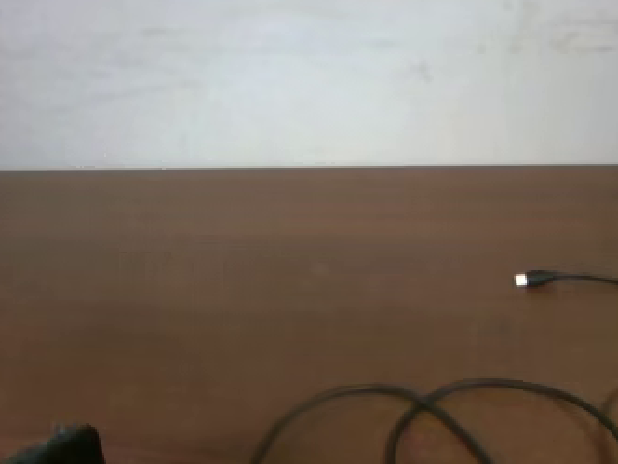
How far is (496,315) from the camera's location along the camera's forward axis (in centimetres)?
39.2

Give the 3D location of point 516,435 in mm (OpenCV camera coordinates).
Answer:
(108, 106, 302)

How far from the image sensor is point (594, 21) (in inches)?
20.37

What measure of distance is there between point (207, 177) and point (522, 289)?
0.380m

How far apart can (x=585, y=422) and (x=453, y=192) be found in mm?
296

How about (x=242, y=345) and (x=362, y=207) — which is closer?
(x=242, y=345)

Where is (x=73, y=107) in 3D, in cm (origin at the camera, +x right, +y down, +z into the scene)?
(-25.4, -13.7, 70.6)

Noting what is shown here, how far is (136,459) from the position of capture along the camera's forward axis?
336 millimetres

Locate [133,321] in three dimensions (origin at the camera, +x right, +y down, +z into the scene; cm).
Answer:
(-12.3, 6.4, 45.3)

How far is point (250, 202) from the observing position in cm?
60.7

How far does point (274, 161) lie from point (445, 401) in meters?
0.397

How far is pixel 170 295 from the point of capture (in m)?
0.476

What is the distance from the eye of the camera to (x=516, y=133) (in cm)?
58.4

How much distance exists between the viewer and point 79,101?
70.2cm

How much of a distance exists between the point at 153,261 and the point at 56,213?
0.572ft

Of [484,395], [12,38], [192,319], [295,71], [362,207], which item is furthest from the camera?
[12,38]

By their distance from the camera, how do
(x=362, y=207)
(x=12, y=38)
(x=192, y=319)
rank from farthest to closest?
(x=12, y=38), (x=362, y=207), (x=192, y=319)

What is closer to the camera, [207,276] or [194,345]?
[194,345]

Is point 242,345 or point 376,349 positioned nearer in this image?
point 376,349

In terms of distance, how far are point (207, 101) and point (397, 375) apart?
40.7 cm

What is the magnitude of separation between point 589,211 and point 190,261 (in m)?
0.342

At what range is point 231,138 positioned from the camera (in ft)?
2.207

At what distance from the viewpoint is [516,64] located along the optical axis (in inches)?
21.81
